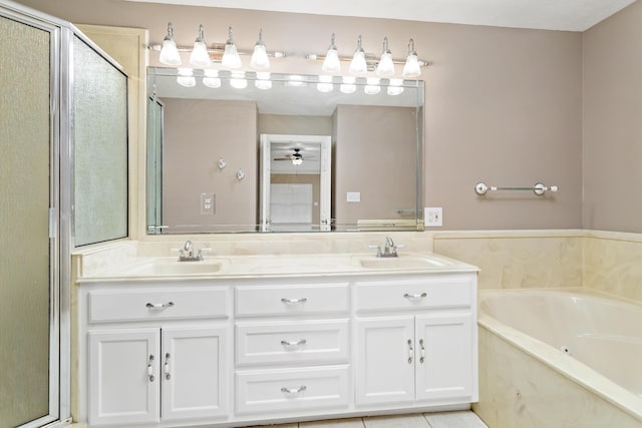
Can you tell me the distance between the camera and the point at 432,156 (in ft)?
7.30

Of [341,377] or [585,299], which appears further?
[585,299]

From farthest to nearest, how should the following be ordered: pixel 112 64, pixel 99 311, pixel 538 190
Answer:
1. pixel 538 190
2. pixel 112 64
3. pixel 99 311

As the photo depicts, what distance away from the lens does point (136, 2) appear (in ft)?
6.59

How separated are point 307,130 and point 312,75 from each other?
1.16 ft

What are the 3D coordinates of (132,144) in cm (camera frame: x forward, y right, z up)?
(200, -112, 41)

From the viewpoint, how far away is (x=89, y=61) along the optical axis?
164cm

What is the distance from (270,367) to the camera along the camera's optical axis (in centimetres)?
159

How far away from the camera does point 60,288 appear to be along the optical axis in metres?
1.46

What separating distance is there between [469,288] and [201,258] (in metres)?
1.48

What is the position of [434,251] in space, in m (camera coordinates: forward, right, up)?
(2.20, 0.75, -0.24)

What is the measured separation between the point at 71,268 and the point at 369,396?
150cm

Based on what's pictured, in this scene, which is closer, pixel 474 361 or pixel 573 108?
pixel 474 361

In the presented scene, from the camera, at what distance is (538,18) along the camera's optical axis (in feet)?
7.12

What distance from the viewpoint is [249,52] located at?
2.09m

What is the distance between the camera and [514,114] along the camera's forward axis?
2266 millimetres

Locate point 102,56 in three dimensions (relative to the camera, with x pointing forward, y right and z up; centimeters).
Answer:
(175, -114, 82)

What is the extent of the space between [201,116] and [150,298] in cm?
112

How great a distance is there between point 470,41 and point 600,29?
82 cm

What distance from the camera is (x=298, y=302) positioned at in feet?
5.24

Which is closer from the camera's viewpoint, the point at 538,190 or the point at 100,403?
the point at 100,403

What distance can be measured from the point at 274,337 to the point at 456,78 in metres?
1.97

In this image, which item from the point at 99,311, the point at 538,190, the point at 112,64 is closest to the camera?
the point at 99,311
